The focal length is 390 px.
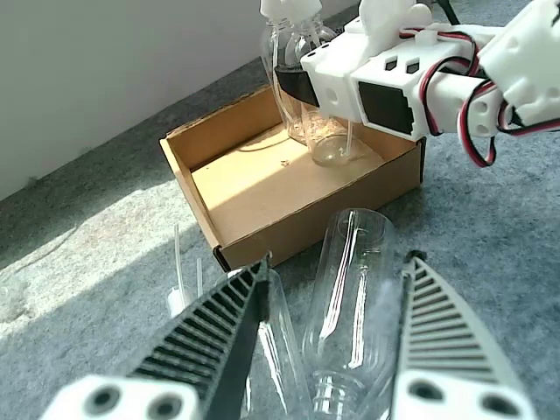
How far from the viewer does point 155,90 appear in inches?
17.38

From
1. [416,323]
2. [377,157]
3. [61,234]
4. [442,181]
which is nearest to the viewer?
[416,323]

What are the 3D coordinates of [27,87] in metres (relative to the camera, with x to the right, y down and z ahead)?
(-0.241, -0.117, 0.378)

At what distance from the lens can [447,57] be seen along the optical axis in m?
0.185

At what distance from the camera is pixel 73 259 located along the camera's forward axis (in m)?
0.323

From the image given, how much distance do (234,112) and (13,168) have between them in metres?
0.244

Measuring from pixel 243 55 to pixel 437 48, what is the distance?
32.5cm

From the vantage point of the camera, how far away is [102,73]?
0.406 metres

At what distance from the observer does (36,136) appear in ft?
1.325

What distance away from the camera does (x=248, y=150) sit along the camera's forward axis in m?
0.358

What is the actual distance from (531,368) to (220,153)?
0.279m

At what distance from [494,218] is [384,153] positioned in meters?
0.089

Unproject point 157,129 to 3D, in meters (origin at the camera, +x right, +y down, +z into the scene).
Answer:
(-0.134, -0.087, 0.431)

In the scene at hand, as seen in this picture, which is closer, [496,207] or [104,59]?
[496,207]

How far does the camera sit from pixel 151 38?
1.356ft

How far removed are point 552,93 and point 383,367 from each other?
146 mm

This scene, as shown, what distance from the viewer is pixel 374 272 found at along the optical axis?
24.3cm

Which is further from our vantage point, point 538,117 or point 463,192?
point 463,192

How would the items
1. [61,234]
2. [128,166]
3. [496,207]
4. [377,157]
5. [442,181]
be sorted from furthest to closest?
[128,166] → [61,234] → [377,157] → [442,181] → [496,207]

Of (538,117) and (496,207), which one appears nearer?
(538,117)

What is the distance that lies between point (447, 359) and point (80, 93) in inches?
16.83

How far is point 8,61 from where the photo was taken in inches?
14.15

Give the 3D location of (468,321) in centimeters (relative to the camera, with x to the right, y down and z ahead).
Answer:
(4.4, 2.6, 9.3)
